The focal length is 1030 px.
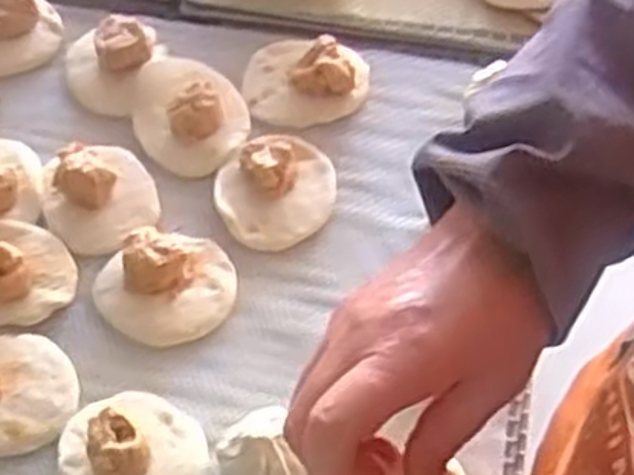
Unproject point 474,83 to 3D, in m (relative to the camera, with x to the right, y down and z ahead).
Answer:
(0.116, -0.114, 0.760)

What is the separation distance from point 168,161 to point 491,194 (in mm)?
411

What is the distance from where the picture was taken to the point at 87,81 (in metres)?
0.79

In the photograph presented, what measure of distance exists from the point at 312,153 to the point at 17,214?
8.47 inches

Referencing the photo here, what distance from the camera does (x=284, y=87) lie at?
2.579ft

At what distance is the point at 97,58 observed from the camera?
2.601 feet

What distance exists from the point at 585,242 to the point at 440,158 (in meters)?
0.06

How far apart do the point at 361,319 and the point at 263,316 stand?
0.30 metres

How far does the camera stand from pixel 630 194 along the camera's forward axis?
392 millimetres

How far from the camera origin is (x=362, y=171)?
0.75m

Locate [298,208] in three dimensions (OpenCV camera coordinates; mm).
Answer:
(-13, -20, 719)

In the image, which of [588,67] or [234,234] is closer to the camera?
[588,67]

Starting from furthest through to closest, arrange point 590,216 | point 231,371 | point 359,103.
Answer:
point 359,103 > point 231,371 > point 590,216

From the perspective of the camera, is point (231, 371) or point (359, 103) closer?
point (231, 371)

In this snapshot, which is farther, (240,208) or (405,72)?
(405,72)

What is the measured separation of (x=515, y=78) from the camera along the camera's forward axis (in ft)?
1.35

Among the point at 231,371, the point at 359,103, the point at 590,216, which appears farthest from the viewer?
the point at 359,103

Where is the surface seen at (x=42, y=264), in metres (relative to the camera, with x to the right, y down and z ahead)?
(-0.185, 0.019, 0.684)

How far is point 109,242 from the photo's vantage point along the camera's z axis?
71.0 cm

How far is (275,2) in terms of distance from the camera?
0.83m

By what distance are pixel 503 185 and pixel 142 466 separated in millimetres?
323

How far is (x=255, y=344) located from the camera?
0.67 meters
